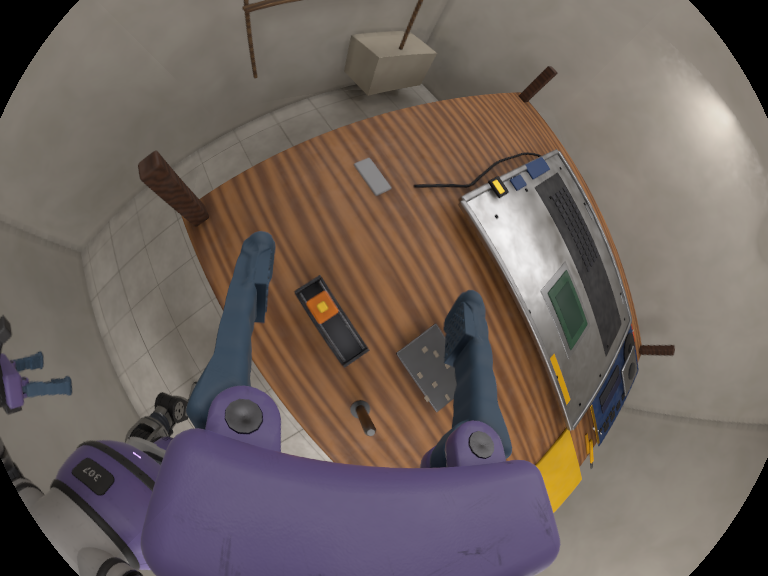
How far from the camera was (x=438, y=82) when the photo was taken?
64.19 inches

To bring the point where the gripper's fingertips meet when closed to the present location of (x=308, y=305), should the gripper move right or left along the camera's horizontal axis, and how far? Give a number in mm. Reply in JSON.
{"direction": "left", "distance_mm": 162}

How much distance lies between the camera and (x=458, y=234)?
2.531 feet

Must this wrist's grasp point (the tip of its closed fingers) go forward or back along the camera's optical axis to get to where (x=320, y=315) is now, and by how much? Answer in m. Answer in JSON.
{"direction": "forward", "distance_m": 0.422}

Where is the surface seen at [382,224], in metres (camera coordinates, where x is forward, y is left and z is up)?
(0.713, 0.004, 0.183)

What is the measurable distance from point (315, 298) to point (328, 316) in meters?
0.050

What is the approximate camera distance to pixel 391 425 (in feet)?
2.130

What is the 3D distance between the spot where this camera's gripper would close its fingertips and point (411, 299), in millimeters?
579

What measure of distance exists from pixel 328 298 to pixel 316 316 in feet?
0.162

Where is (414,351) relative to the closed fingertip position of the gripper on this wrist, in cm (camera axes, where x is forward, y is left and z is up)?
(51.3, -8.9, -17.0)

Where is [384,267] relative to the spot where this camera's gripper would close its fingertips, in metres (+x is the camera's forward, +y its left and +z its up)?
(0.563, -0.011, 0.054)

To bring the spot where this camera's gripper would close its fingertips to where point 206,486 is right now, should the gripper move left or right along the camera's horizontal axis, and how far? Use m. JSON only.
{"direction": "left", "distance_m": 0.019}

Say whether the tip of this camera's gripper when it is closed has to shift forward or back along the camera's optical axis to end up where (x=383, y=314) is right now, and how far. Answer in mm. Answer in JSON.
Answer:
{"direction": "forward", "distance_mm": 547}

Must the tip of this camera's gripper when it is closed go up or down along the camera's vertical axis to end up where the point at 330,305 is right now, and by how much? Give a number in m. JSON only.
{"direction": "down", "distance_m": 0.043}

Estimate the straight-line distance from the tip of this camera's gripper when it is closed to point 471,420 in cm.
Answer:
8.7

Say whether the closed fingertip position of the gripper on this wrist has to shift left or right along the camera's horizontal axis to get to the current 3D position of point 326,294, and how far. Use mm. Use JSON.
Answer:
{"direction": "left", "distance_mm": 122}

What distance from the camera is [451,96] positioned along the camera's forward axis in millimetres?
1643

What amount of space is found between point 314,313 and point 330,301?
4.6cm

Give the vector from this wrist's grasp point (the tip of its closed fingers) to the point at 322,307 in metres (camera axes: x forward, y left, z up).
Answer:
(0.414, 0.127, -0.046)

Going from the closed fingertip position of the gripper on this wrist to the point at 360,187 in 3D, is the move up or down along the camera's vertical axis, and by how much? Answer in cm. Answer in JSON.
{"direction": "up", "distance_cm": 29.6}
